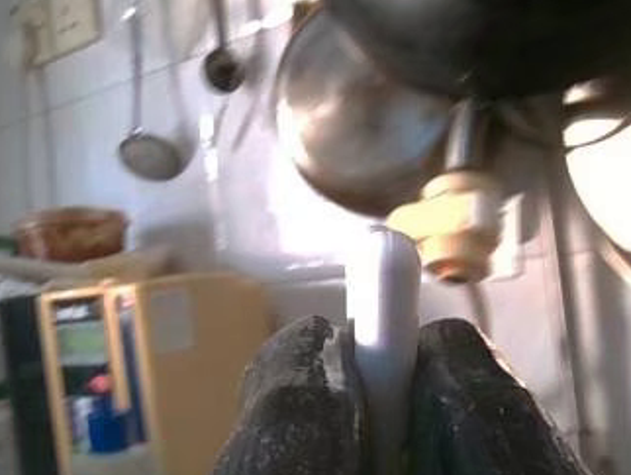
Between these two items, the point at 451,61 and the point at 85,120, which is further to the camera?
the point at 85,120

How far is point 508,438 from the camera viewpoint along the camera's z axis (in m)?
0.068

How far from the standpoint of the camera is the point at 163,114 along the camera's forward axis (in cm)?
81.9

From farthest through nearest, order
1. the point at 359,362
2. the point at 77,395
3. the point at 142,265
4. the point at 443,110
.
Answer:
the point at 142,265, the point at 77,395, the point at 443,110, the point at 359,362

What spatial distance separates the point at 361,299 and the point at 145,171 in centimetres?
76.2

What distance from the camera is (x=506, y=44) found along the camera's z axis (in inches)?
16.47

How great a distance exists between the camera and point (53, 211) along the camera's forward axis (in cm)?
73.9

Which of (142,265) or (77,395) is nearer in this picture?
(77,395)

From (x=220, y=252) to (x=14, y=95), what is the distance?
0.373 meters

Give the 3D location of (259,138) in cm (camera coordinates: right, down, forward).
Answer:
(-5.2, -9.1, 74.9)

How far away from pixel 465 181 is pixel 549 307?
20.5 cm

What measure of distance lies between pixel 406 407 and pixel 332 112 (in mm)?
466

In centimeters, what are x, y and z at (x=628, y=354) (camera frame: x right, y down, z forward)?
(22.0, 8.3, 54.5)

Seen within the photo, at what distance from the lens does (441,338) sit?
0.293 feet

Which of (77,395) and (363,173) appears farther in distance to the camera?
(77,395)

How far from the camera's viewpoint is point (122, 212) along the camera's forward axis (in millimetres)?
780

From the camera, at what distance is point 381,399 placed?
0.086 m

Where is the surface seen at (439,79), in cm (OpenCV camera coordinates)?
(7.1, -8.8, 45.4)

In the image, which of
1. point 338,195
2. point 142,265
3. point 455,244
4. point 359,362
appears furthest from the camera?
point 142,265

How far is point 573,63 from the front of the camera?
0.420m

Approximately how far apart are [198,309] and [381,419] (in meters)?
0.566

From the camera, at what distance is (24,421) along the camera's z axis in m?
0.719

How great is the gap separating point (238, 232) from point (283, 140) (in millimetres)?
223
